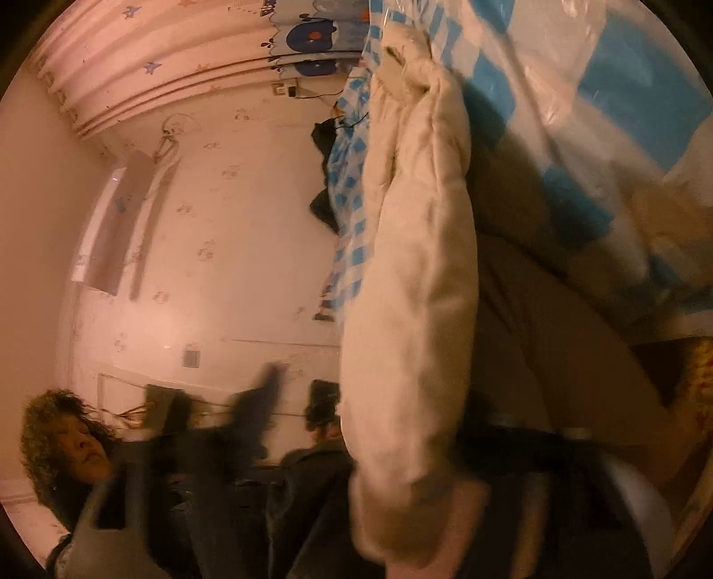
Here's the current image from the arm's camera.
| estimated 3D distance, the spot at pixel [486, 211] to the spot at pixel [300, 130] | 1.66 metres. |
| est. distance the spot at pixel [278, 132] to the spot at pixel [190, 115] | 0.64 metres. |
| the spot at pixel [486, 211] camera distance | 0.18 metres. |
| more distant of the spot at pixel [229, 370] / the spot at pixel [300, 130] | The spot at pixel [300, 130]. |
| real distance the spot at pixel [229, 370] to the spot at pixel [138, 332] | 0.60 metres. |
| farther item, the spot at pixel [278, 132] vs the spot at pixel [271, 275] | The spot at pixel [278, 132]. |
